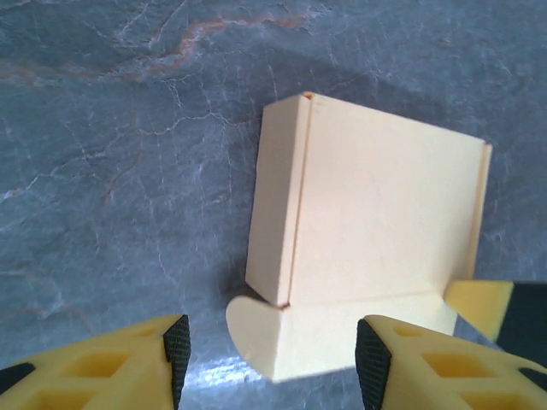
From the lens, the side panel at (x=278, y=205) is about 16.8 centimetres away.
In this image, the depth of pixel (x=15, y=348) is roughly 14.7 centimetres.
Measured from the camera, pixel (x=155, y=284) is 17.2 centimetres away.
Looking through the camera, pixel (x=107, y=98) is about 15.4 centimetres away.
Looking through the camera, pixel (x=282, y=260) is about 16.0 centimetres away.
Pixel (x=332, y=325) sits 18.1 centimetres from the camera.
